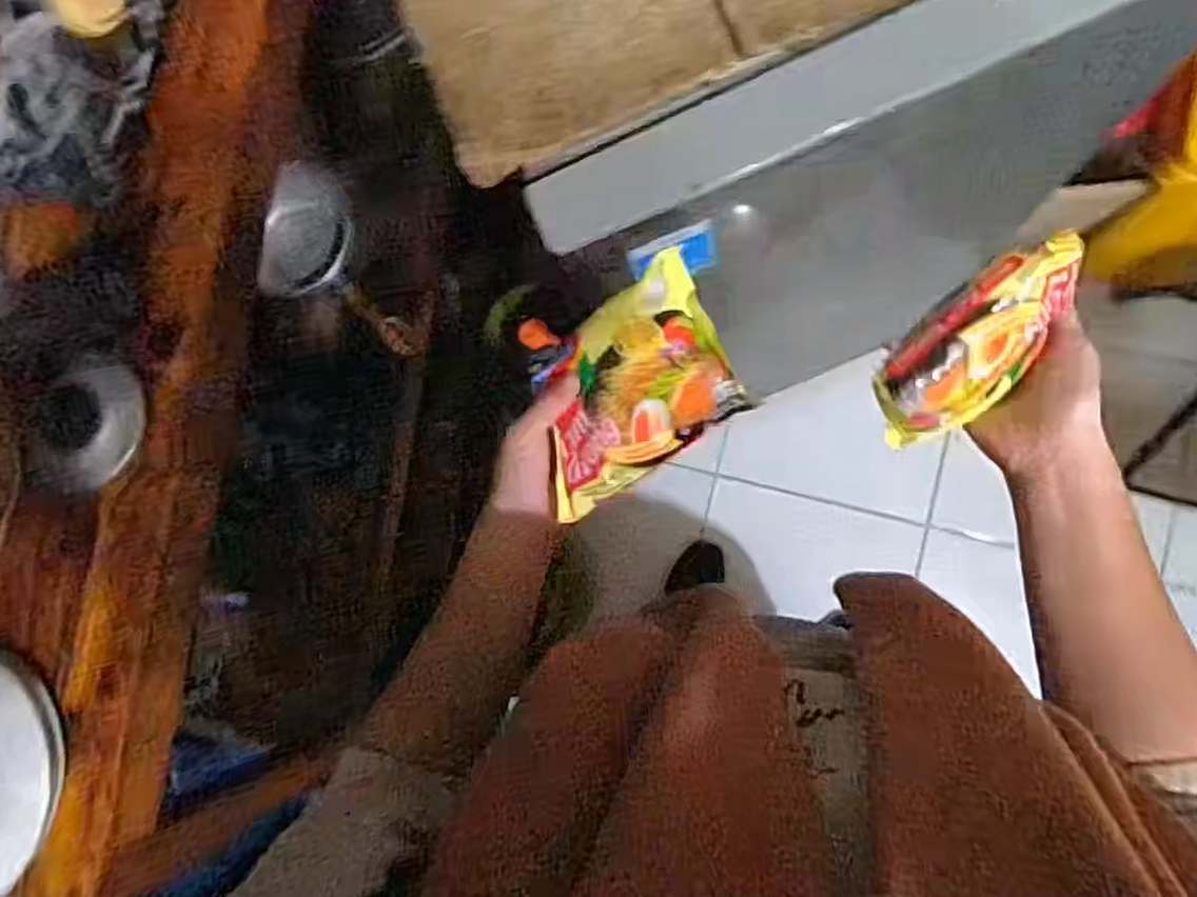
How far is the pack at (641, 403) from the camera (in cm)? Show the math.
Edges: (557, 517), (745, 388)
True size ≈ 13.4 cm
Size in pixels = √((745 - 557)² + (517 - 388)²) = 228 px
Focal length ≈ 750 px
Distance from the camera = focal length × true size / size in pixels = 750 × 13.4 / 228 = 44.1 cm
